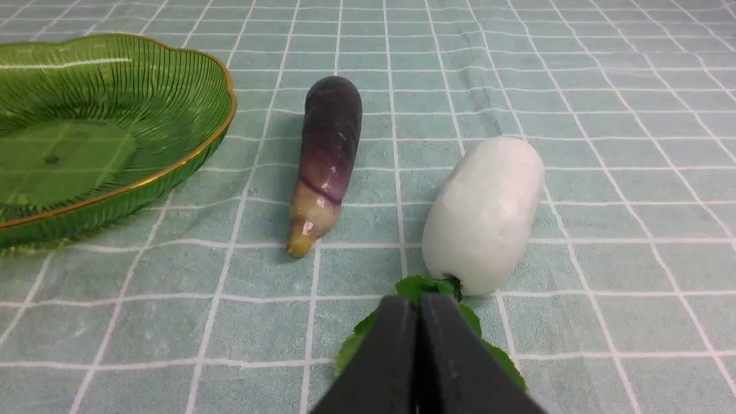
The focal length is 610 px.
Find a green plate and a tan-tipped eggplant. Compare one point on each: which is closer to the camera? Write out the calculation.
Green plate: at (65, 136), depth ≈ 44.2 cm
Tan-tipped eggplant: at (327, 159), depth ≈ 37.0 cm
Comparison: 37.0 < 44.2
Answer: tan-tipped eggplant
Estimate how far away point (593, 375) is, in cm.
28.2
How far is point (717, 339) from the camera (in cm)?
30.1
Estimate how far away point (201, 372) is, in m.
0.28
